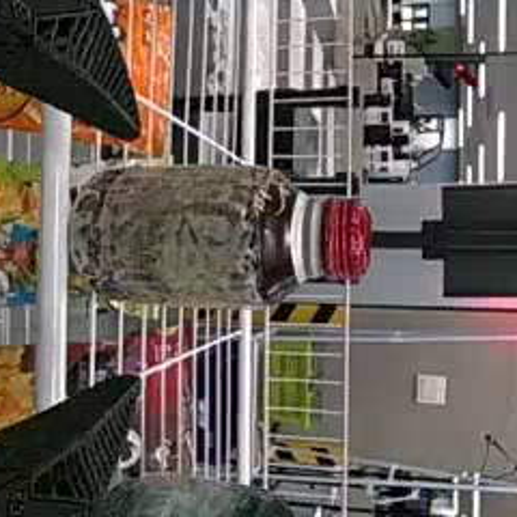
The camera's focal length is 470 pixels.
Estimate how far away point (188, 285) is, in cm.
19.8
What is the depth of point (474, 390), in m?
1.95
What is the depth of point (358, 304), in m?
2.10
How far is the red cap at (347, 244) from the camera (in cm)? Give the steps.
True span ≈ 3.4 cm
Endpoints: (347, 201), (347, 278)
Span in the image = 278 − 201 = 77 px
Distance from the camera = focal length × true span ÷ span in the image = 470 × 3.4 ÷ 77 = 20.8 cm
